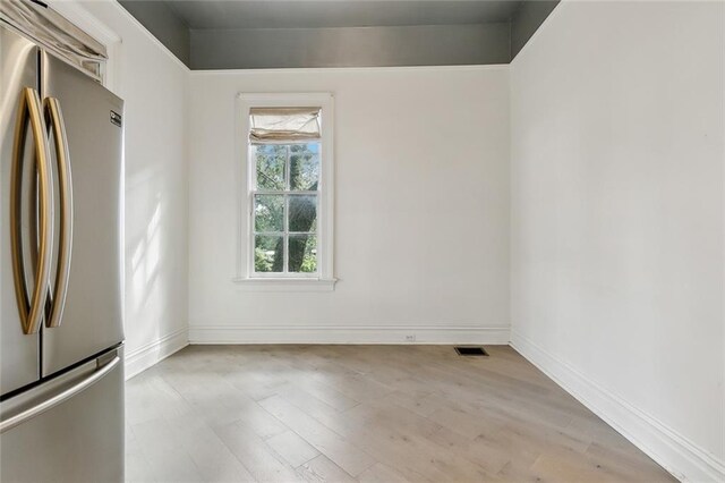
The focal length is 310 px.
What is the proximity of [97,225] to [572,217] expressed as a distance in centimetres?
257

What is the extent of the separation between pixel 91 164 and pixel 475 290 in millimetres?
2887

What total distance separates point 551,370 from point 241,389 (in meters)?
2.23

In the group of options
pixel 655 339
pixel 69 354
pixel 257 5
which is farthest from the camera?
pixel 257 5

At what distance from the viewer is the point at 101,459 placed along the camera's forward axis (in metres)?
1.10

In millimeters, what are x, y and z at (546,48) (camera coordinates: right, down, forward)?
(1423, -1493, 2371)

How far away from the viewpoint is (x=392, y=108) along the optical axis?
299 centimetres

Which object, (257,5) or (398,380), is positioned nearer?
(398,380)

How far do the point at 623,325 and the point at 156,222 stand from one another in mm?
3346

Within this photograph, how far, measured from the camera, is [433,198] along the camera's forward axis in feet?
9.82

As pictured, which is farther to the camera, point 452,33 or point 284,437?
point 452,33

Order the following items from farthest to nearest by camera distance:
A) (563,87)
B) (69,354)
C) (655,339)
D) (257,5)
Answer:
(257,5), (563,87), (655,339), (69,354)

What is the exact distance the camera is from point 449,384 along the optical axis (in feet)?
7.06

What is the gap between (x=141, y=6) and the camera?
94.9 inches

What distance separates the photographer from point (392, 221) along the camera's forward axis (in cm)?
301

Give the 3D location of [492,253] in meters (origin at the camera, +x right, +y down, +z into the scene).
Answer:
(1.25, 0.11, 2.96)

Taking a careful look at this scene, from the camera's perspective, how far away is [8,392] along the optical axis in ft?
2.72

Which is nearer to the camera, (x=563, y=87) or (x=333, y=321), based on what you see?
(x=563, y=87)

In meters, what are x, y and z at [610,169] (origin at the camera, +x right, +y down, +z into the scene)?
(1.42, -0.41, 1.76)

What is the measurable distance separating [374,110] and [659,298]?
100 inches

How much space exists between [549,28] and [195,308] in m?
3.89

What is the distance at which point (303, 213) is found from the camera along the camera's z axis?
3088mm

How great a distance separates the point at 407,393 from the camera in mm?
2021
